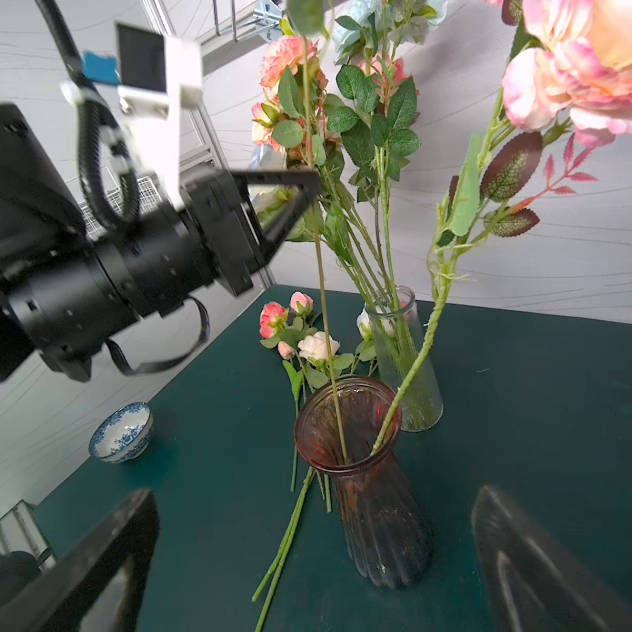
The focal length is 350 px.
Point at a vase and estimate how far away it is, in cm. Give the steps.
Pixel: (387, 530)
Endpoints: (336, 387), (391, 588)
Span in pixels = sqrt((391 - 336)^2 + (588 - 387)^2) = 208 px
True span ≈ 21.8 cm
Distance from the camera = focal length * true span / span in pixels = 350 * 21.8 / 208 = 36.7 cm
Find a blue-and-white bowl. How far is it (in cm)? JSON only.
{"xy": [120, 440], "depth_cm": 70.6}
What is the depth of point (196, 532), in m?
0.518
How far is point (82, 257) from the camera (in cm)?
21.4
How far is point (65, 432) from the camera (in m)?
0.742
